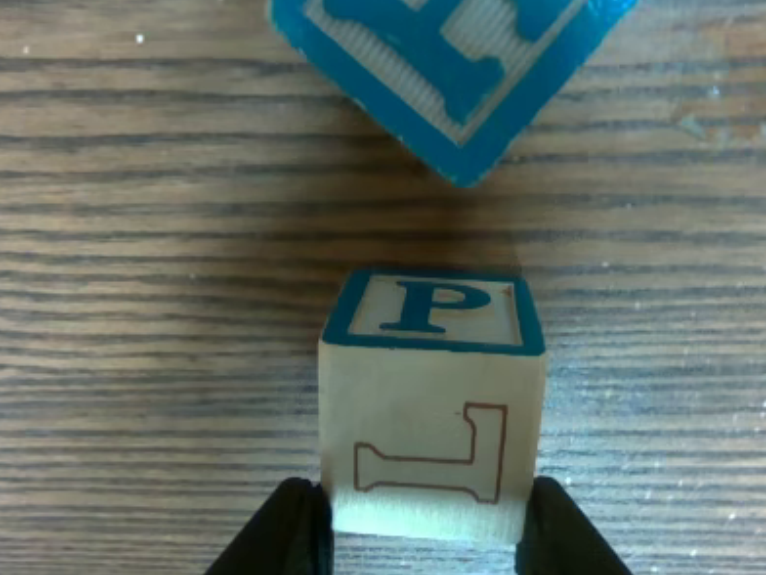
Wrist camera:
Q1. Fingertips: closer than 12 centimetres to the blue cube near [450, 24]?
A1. yes

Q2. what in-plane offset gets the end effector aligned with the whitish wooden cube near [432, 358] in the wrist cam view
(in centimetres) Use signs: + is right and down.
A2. (0.5, -2.9)

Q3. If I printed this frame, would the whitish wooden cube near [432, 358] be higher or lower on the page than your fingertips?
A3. higher

